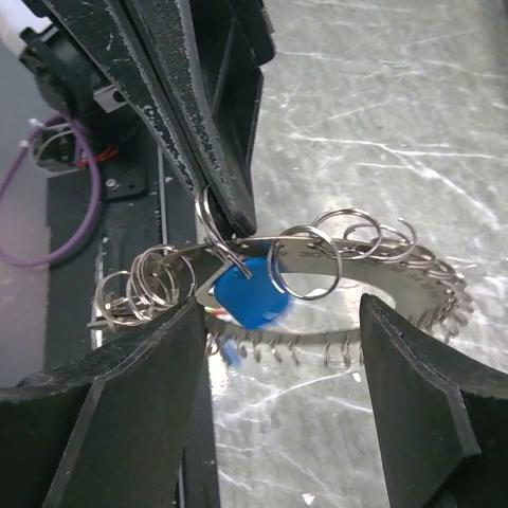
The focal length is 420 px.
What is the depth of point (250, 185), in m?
0.14
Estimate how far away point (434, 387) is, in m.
0.07
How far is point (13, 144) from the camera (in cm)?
50.1
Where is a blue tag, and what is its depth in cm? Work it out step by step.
Position in the image: (251, 301)
Endpoints: (227, 310), (270, 283)
Span in the image = √((270 - 227)² + (310 - 283)²) = 51 px
Real span ≈ 1.7 cm
Depth = focal length · real span / span in the image = 420 · 1.7 / 51 = 14.0 cm
